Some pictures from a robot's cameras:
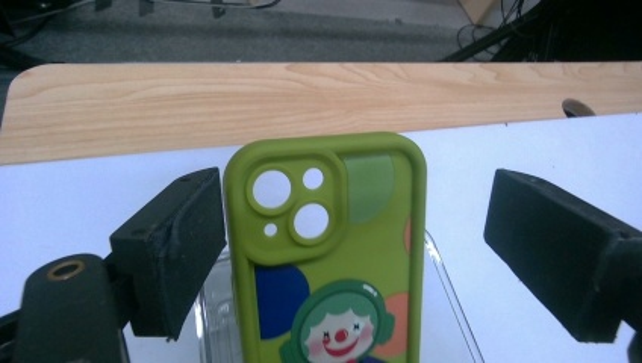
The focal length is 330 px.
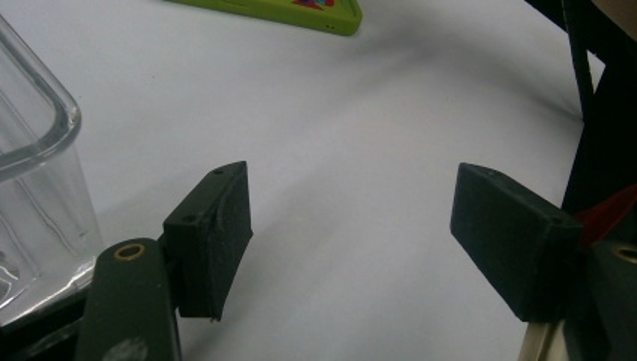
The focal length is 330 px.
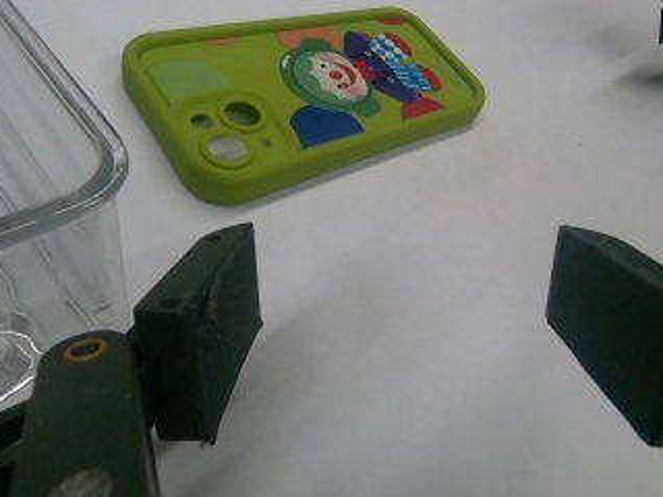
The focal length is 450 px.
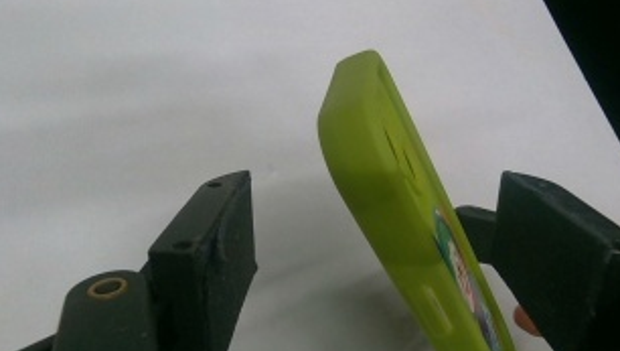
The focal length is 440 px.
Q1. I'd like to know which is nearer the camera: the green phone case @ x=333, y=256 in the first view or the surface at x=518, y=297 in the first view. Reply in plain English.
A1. The green phone case @ x=333, y=256 in the first view is nearer.

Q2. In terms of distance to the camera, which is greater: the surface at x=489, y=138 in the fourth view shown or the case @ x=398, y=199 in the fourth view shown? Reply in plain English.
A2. The surface at x=489, y=138 in the fourth view shown lies farther out.

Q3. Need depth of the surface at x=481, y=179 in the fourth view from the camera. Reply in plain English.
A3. I'd say 29.8 cm.

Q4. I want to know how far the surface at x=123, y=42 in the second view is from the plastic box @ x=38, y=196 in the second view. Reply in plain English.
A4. It comes to 9.1 cm.

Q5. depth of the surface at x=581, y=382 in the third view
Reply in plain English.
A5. I'd estimate 16.1 cm.

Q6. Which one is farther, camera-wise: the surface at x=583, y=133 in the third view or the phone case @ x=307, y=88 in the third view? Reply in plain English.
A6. The surface at x=583, y=133 in the third view is the farther one.

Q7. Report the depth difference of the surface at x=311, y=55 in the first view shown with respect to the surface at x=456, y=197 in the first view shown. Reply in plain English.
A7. by 110.3 cm

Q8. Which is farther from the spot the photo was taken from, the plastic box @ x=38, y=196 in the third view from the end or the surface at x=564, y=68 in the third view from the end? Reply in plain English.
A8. The more distant is the surface at x=564, y=68 in the third view from the end.

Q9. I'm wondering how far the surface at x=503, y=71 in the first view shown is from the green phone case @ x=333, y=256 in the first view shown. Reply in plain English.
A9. Approximately 38.4 cm.

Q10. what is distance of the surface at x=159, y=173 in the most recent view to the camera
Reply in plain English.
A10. About 18.7 cm.

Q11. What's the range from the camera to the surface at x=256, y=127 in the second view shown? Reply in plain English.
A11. About 16.8 cm from the camera.

